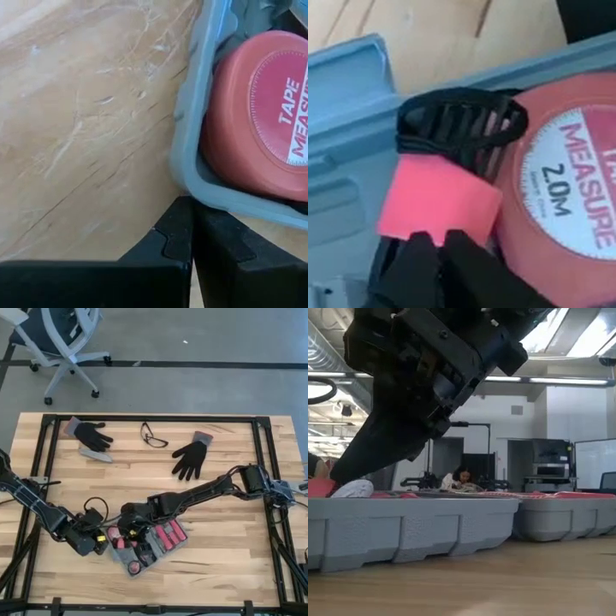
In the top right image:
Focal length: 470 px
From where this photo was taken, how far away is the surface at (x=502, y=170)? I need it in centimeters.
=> ~11.9 cm
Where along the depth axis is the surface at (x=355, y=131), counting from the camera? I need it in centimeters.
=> ~13.7 cm
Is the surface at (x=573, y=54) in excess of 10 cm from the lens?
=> Yep
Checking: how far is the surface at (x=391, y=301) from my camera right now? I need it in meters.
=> ~0.071 m
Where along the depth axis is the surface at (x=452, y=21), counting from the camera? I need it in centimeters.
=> ~16.2 cm
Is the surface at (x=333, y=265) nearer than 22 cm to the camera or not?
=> Yep
